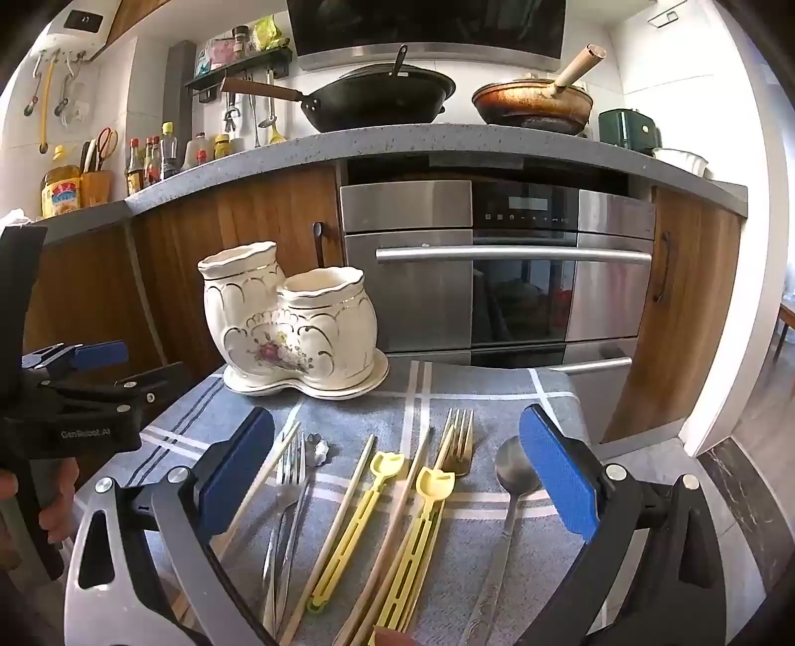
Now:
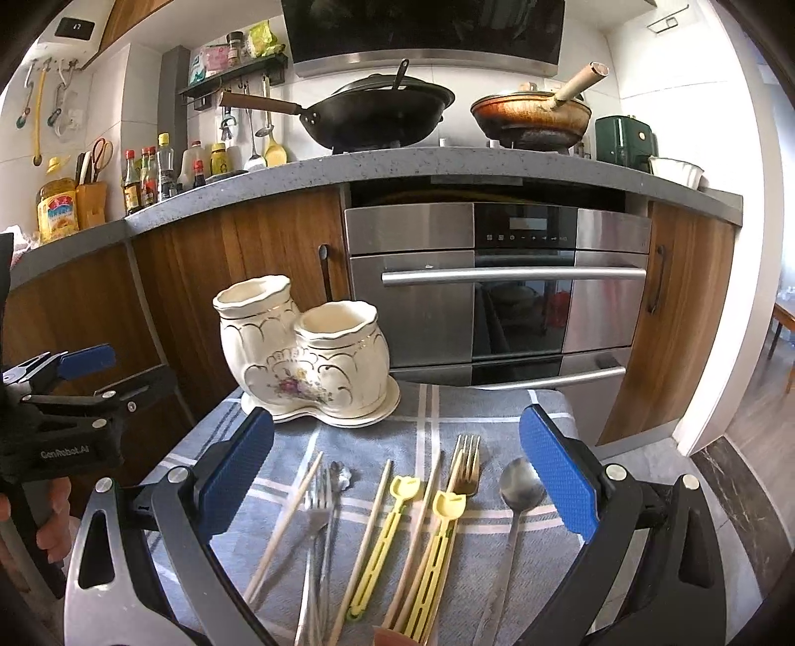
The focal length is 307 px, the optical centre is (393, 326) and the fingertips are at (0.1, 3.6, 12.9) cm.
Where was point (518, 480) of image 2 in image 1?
[516, 459]
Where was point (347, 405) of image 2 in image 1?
[328, 373]
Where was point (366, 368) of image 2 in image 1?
[350, 332]
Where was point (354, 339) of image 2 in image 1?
[336, 298]
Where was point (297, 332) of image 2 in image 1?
[279, 293]
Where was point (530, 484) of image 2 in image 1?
[529, 463]
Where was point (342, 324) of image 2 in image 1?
[325, 285]
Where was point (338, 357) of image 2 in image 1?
[319, 318]
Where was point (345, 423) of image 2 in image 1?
[327, 394]
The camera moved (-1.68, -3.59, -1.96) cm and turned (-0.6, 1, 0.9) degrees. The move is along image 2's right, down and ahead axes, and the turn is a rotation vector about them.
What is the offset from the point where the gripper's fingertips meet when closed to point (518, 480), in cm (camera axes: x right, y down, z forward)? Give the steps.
Match in image 1: (516, 459)
Lens distortion: too large to triangulate
Estimated depth ≈ 22.8 cm
Right of the camera ≈ 11.0 cm
Down from the camera ≈ 13.6 cm
Offset = (right, down, depth) − fingertips = (11.0, 13.6, 22.8) − (0.1, 3.6, 12.9) = (10.9, 10.0, 9.9) cm
Between the fingers? no
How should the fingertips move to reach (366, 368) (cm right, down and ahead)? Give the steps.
Match in image 1: (350, 332)
Lens distortion: small
Corrected for the turn = (350, 332) rotated by (0.6, -1, -0.9) degrees = (345, 330)
Parallax in y = 330 − 368 = -38 px
Pixels from centre = 330 − 326 = 4 px
Depth = (focal length × move down − pixels from centre × move ahead) ÷ parallax = (307 × (-3.59) − 4 × (-1.96)) ÷ (-38) = (-1102.13 − (-7.84)) ÷ (-38) = -1094.29 ÷ (-38) = 28.8 cm
Right of the camera = (x − centre x) × depth ÷ focal length = (366 − 393) × 28.8 ÷ 307 = -2.5 cm
Down from the camera = (y − centre y) × depth ÷ focal length = (368 − 326) × 28.8 ÷ 307 = 3.9 cm
Offset = (right, down, depth) − fingertips = (-2.5, 3.9, 28.8) − (0.1, 3.6, 12.9) = (-2.6, 0.3, 15.9) cm
Between the fingers? no
